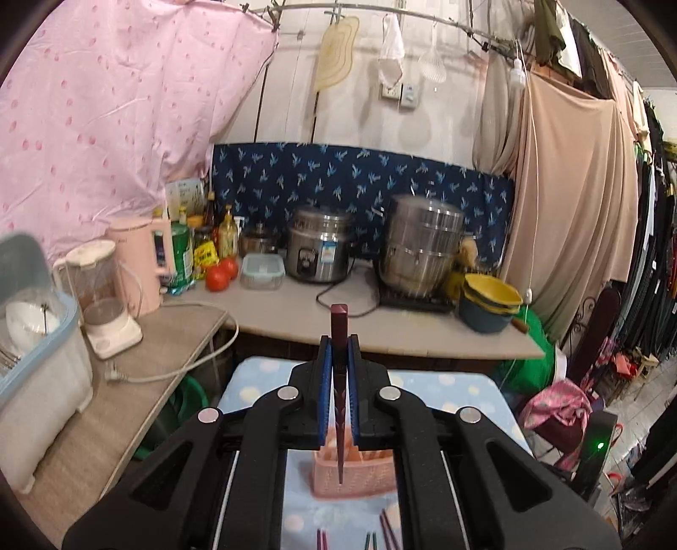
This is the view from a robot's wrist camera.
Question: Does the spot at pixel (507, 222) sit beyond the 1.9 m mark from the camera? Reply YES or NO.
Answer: NO

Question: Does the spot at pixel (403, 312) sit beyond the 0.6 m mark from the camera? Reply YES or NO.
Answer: YES

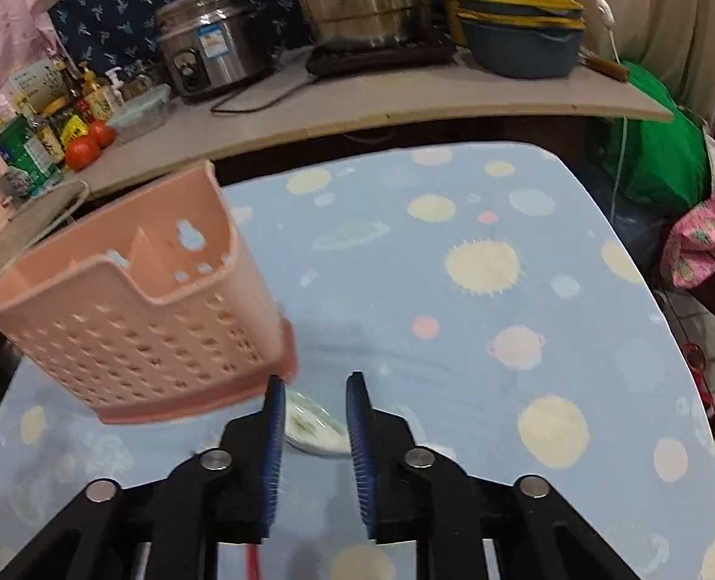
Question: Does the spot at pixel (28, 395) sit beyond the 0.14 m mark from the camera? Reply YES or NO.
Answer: YES

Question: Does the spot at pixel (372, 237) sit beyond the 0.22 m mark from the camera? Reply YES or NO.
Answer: YES

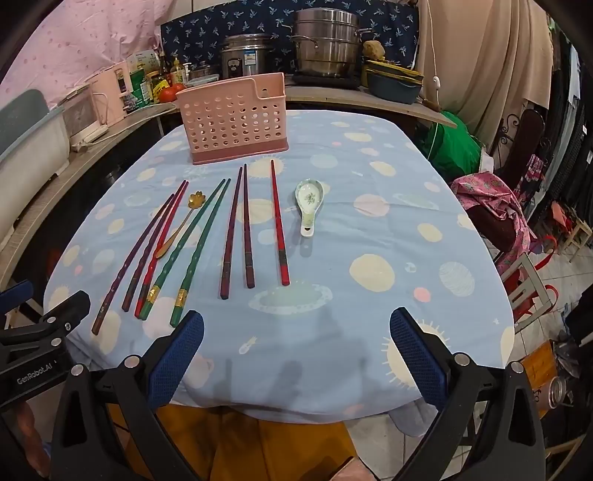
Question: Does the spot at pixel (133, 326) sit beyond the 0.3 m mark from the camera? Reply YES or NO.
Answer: NO

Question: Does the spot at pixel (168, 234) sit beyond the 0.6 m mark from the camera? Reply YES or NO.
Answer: NO

